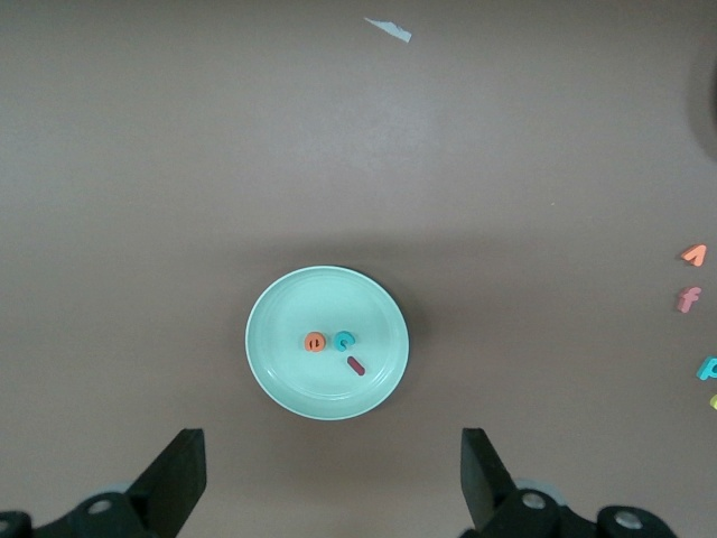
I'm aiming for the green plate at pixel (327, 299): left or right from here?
My answer: left.
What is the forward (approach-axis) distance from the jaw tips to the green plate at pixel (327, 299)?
Around 0.367 m forward.
